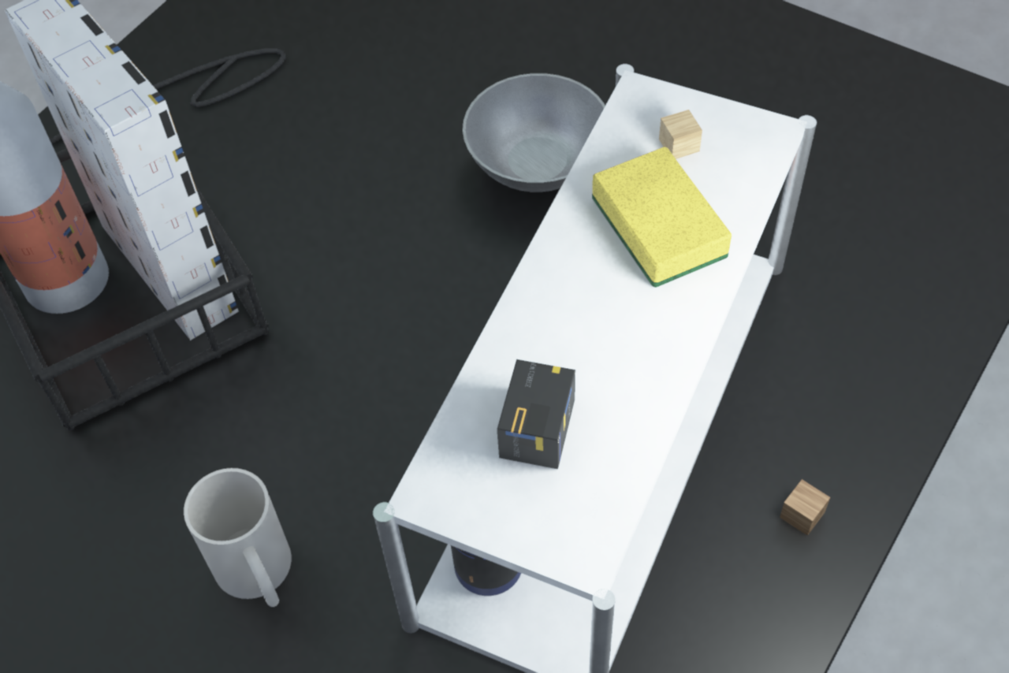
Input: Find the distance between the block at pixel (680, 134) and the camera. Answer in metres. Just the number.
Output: 1.12
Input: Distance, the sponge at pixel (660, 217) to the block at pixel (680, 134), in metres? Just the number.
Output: 0.10
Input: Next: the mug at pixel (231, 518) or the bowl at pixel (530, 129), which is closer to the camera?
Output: mug
